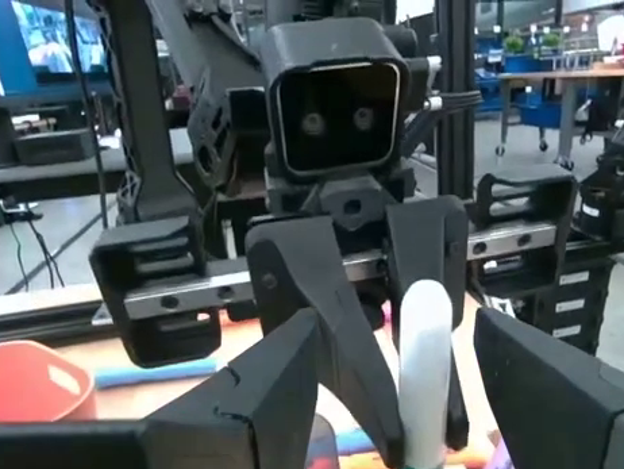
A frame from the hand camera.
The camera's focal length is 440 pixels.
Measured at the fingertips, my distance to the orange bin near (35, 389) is 14.3in.
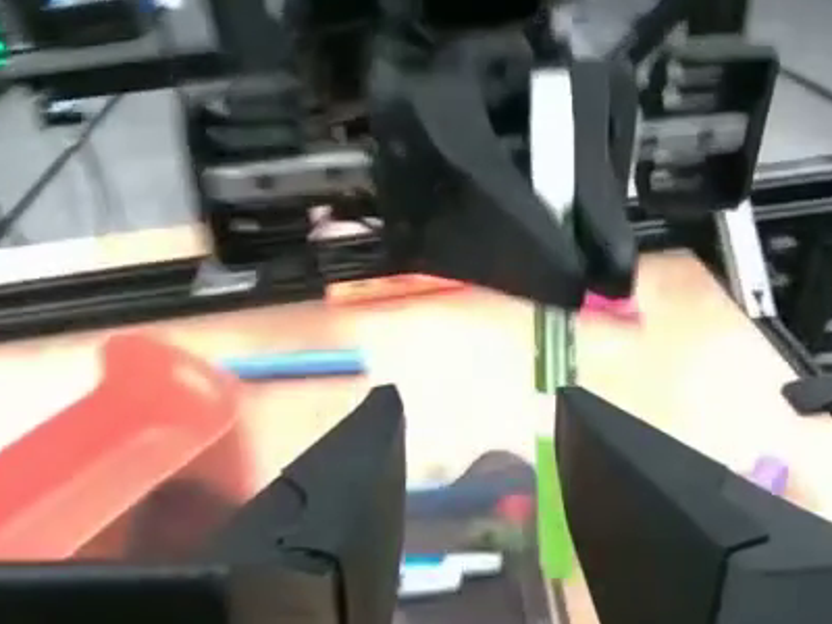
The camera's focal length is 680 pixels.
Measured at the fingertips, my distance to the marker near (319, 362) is 16.1in.
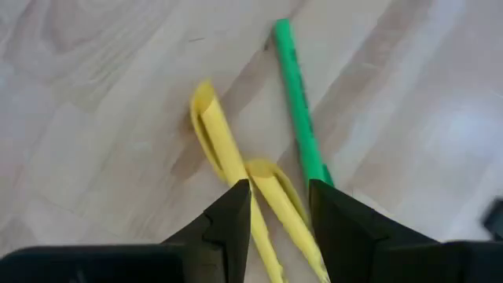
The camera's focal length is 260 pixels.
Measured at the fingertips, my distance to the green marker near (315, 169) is 2.1in.
